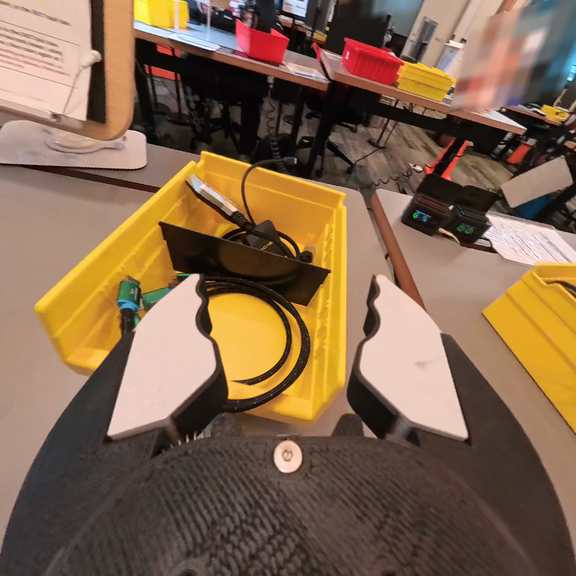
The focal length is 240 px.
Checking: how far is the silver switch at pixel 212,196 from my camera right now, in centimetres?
29.4 cm.
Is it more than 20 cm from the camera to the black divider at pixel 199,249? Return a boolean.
True
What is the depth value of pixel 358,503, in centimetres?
4.4 cm, roughly.
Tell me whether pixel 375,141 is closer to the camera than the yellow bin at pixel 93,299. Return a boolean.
False
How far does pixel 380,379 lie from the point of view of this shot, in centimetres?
It's about 7.0 cm away.
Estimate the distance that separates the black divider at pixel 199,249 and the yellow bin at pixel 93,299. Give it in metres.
It comes to 0.115 m.
